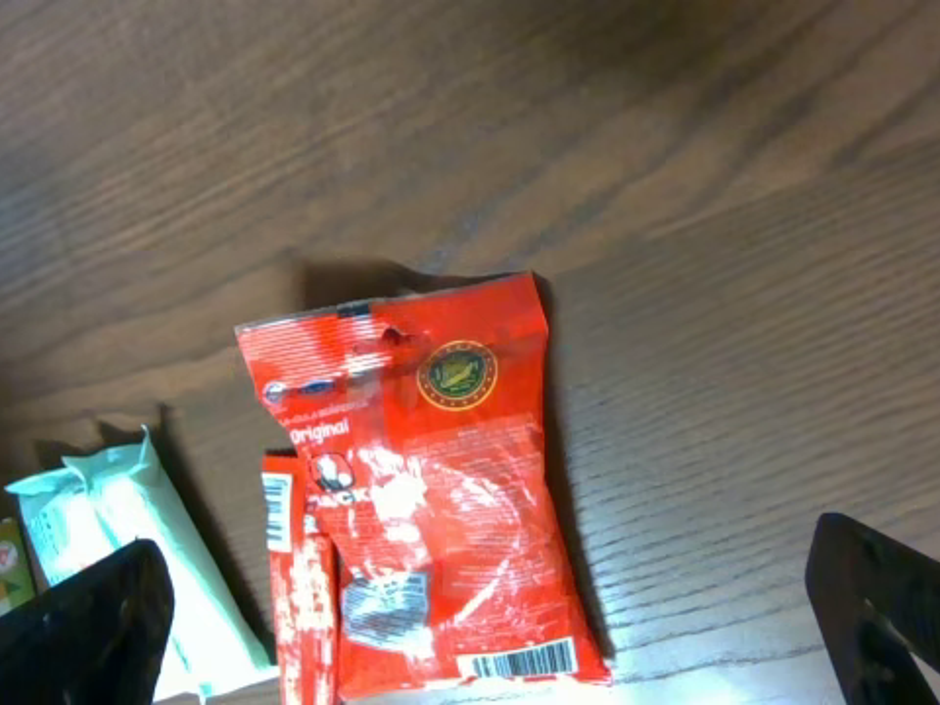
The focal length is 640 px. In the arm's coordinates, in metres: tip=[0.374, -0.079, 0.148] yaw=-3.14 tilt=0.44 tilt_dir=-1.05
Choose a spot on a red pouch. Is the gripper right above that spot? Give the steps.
Red pouch: pixel (302, 549)
Going straight down, the gripper lands at: (566, 420)
Offset right in the image ≈ -0.110 m
Offset up in the image ≈ -0.059 m
Image right, in the arm's axes = (cos(yaw), sin(yaw)) = (cos(-3.14), sin(-3.14)) = (-1.000, -0.002)
Image up, in the arm's axes = (-sin(yaw), cos(yaw)) = (0.002, -1.000)
Move = offset right × image right + offset up × image up = -0.110 × (-1.000, -0.002) + (-0.059) × (0.002, -1.000) = (0.110, 0.059) m
New position = tip + move = (0.374, -0.079) + (0.110, 0.059) = (0.484, -0.020) m
Length of the move = √(0.110² + 0.059²) = 0.125 m
Lined up (within 0.02 m)? 0.125 ≥ 0.02, so no
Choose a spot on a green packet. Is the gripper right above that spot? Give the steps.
Green packet: pixel (100, 502)
Going straight down, the gripper lands at: (566, 420)
Offset right in the image ≈ -0.197 m
Offset up in the image ≈ -0.041 m
Image right, in the arm's axes = (cos(yaw), sin(yaw)) = (cos(-3.14), sin(-3.14)) = (-1.000, -0.002)
Image up, in the arm's axes = (-sin(yaw), cos(yaw)) = (0.002, -1.000)
Move = offset right × image right + offset up × image up = -0.197 × (-1.000, -0.002) + (-0.041) × (0.002, -1.000) = (0.197, 0.041) m
New position = tip + move = (0.374, -0.079) + (0.197, 0.041) = (0.571, -0.038) m
Length of the move = √(0.197² + 0.041²) = 0.201 m
Lined up (within 0.02 m)? 0.201 ≥ 0.02, so no
